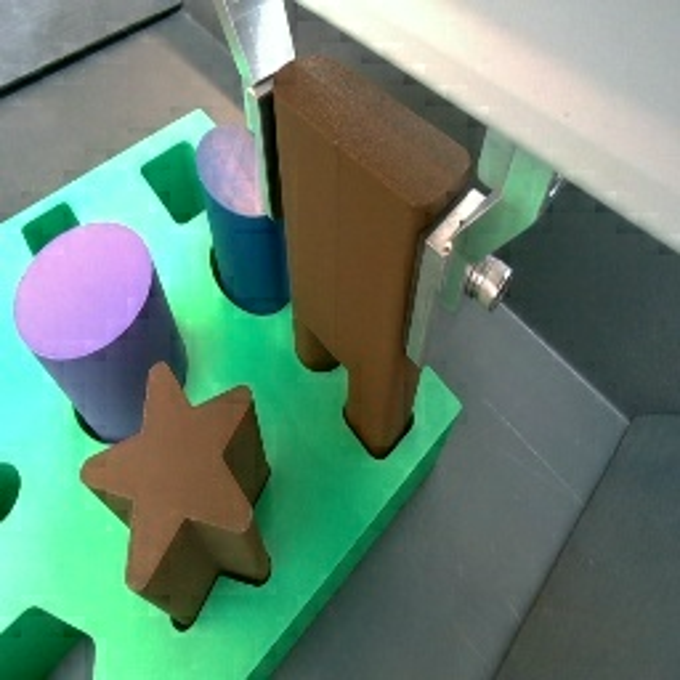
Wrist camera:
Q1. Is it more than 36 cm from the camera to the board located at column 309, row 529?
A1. no

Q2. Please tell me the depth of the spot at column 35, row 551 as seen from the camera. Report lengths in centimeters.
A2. The distance between the lens and the spot at column 35, row 551 is 15.1 cm.

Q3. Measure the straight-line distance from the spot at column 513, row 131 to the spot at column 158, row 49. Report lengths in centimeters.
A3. In the real scene, the spot at column 513, row 131 and the spot at column 158, row 49 are separated by 42.8 cm, point to point.

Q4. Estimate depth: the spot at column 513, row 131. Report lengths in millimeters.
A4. Seen from the camera, the spot at column 513, row 131 lies at a depth of 73 mm.

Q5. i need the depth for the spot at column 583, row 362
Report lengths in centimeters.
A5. The distance between the lens and the spot at column 583, row 362 is 25.4 cm.

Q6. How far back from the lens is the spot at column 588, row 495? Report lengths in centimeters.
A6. From where the picture was taken, the spot at column 588, row 495 is about 22.6 cm away.

